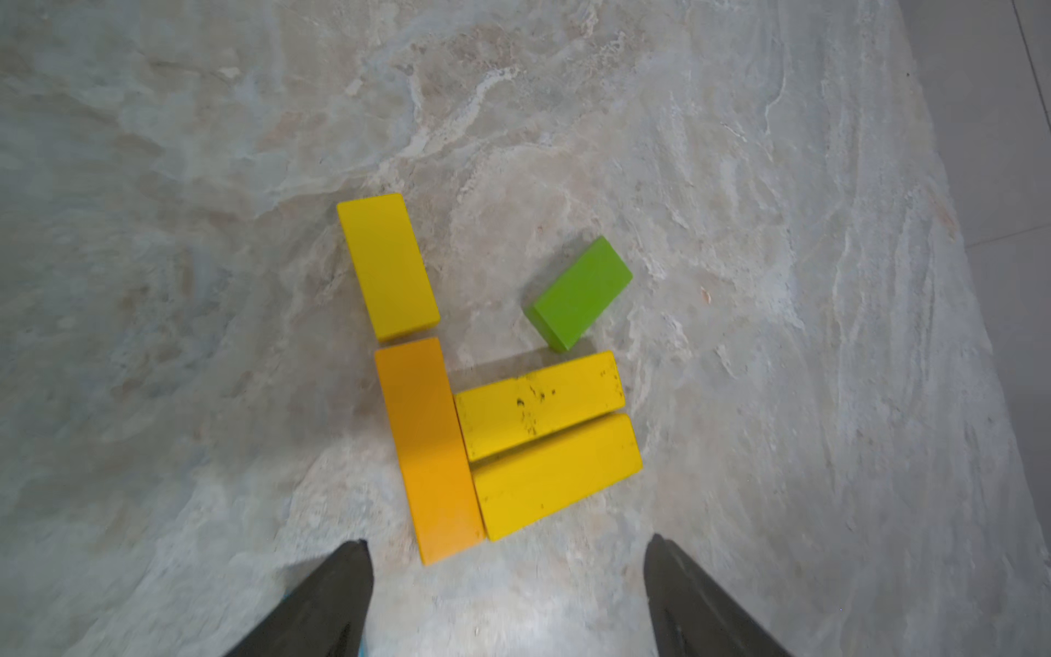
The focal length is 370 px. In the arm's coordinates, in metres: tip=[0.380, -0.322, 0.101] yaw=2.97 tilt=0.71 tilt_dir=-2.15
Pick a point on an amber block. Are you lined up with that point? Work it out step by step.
Amber block: pixel (429, 450)
Where the gripper would land if it went straight down: (458, 496)
Error right in the image ≈ -0.013 m
Error up in the image ≈ 0.019 m
Image right, in the arm's axes = (cos(yaw), sin(yaw)) = (cos(2.97), sin(2.97)) = (-0.985, 0.171)
Image up, in the arm's axes = (-sin(yaw), cos(yaw)) = (-0.171, -0.985)
Move = error right * image right + error up * image up = -0.013 * (-0.985, 0.171) + 0.019 * (-0.171, -0.985) = (0.010, -0.021) m
Target = tip + move = (0.380, -0.322) + (0.010, -0.021) = (0.390, -0.343) m
Distance to move = sqrt(0.010^2 + (-0.021)^2) = 0.023 m
Lined up (within 0.02 m)? 0.023 >= 0.02, so no
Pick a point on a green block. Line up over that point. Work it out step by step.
Green block: pixel (579, 292)
Where the gripper would land if it went straight down: (458, 496)
Error right in the image ≈ 0.066 m
Error up in the image ≈ 0.095 m
Image right, in the arm's axes = (cos(yaw), sin(yaw)) = (cos(2.97), sin(2.97)) = (-0.985, 0.171)
Image up, in the arm's axes = (-sin(yaw), cos(yaw)) = (-0.171, -0.985)
Move = error right * image right + error up * image up = 0.066 * (-0.985, 0.171) + 0.095 * (-0.171, -0.985) = (-0.081, -0.082) m
Target = tip + move = (0.380, -0.322) + (-0.081, -0.082) = (0.299, -0.404) m
Distance to move = sqrt((-0.081)^2 + (-0.082)^2) = 0.115 m
Lined up already (within 0.02 m)? 0.115 >= 0.02, so no
